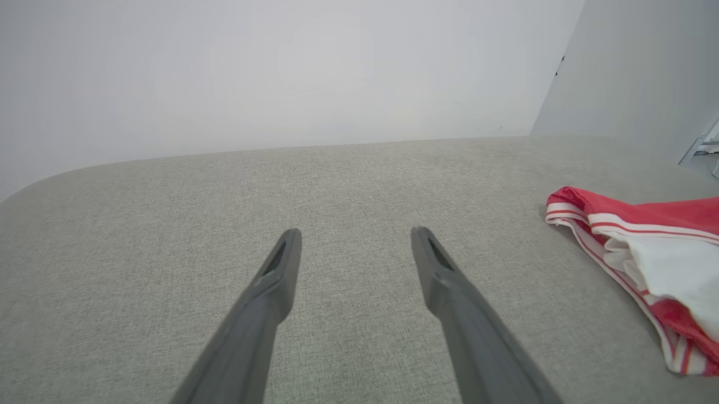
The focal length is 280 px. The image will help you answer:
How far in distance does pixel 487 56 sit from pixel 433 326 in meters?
0.610

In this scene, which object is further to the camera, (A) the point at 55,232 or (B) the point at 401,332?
(A) the point at 55,232

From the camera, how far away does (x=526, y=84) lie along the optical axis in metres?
0.670

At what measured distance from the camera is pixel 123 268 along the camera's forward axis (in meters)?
0.219

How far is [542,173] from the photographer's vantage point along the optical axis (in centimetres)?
36.7

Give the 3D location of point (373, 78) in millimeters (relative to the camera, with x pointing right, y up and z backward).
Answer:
(31, 226, -561)

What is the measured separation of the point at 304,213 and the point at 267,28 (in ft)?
1.186

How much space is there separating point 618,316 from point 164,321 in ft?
1.098

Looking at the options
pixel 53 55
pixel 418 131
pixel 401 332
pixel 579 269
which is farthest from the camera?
pixel 418 131

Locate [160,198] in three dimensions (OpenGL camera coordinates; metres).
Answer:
(-0.214, -0.009, -0.297)

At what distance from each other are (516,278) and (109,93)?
0.630 metres

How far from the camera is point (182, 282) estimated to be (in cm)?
21.0

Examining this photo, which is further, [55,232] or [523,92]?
[523,92]

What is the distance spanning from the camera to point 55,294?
0.655 feet

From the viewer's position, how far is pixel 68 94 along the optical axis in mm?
428

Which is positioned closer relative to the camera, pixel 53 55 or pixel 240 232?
pixel 240 232

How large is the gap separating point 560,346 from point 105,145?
2.259 feet

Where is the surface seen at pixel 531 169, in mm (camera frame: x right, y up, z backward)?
(235, 28, -374)

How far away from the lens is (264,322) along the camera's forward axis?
68mm

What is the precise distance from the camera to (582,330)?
19.5 cm

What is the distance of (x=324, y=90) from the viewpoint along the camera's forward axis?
54.6cm

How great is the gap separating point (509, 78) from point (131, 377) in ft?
2.583

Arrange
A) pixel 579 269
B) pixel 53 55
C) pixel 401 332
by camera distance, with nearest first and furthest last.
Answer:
pixel 401 332 → pixel 579 269 → pixel 53 55
